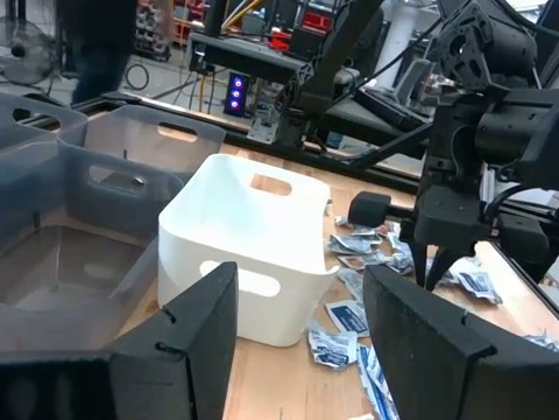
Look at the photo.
Check the distance from my fingertips to the grey bin at pixel (27, 246).
Options: 22.8 cm | 35.3 cm
35.3 cm
